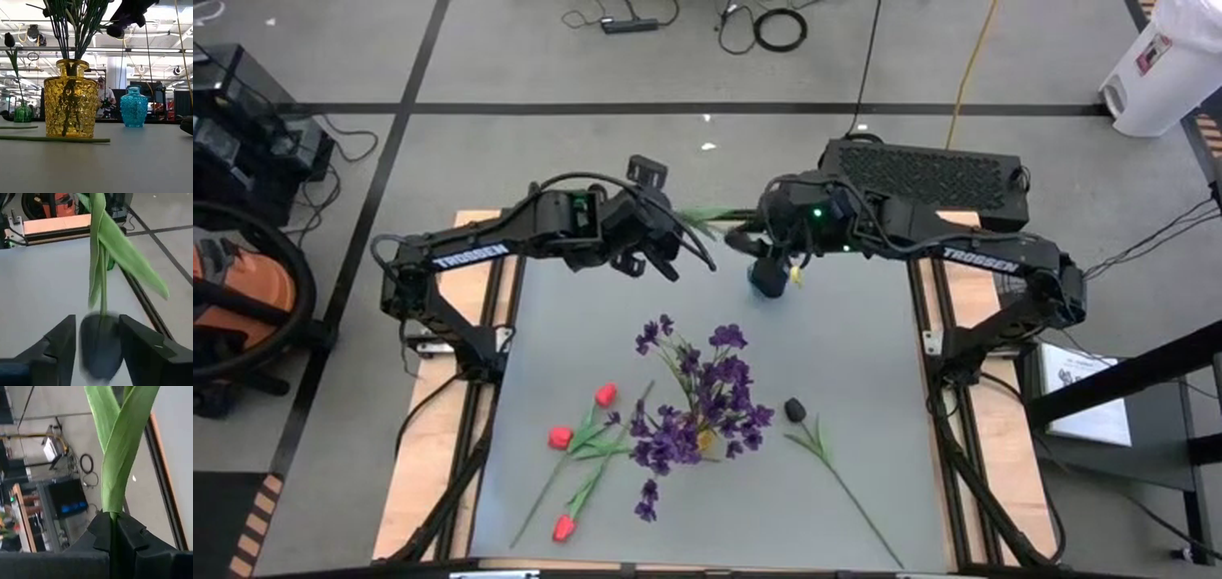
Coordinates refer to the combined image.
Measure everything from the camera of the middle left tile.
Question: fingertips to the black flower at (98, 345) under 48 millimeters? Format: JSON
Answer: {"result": true}

